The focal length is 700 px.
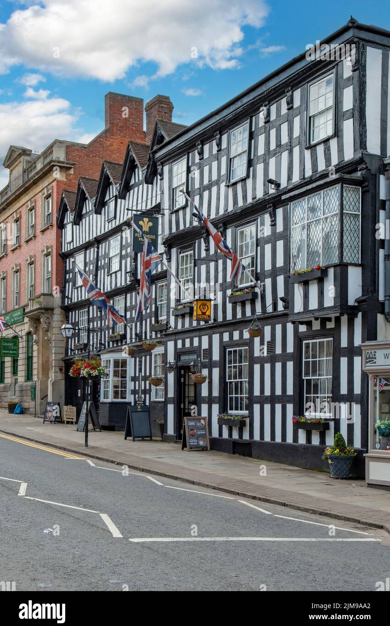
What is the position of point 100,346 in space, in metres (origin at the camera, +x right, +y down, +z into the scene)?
(-4.49, 1.61, 33.15)

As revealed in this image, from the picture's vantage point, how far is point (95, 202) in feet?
112

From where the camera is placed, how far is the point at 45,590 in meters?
6.29

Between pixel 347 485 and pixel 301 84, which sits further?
pixel 301 84

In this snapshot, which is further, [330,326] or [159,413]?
[159,413]

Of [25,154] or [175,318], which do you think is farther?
[25,154]

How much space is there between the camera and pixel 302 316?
651 inches

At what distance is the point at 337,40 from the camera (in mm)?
16472

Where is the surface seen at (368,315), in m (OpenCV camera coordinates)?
(3.76, 0.06, 15.16)

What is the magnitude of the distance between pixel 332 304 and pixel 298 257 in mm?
1860

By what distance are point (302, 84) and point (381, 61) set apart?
226cm

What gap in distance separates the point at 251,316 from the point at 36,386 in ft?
73.3

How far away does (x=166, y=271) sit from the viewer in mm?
26438

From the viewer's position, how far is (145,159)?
2958 centimetres

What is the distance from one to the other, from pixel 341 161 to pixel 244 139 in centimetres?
479

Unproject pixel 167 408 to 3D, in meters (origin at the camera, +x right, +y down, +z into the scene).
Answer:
(-0.92, 3.24, 23.83)

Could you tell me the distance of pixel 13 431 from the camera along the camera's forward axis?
27402 mm

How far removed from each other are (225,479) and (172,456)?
4666 mm

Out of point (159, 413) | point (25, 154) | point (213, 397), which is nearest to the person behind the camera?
point (213, 397)

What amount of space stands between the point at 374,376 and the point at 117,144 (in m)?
29.6

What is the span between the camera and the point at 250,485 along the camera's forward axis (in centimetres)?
1422

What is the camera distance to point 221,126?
838 inches
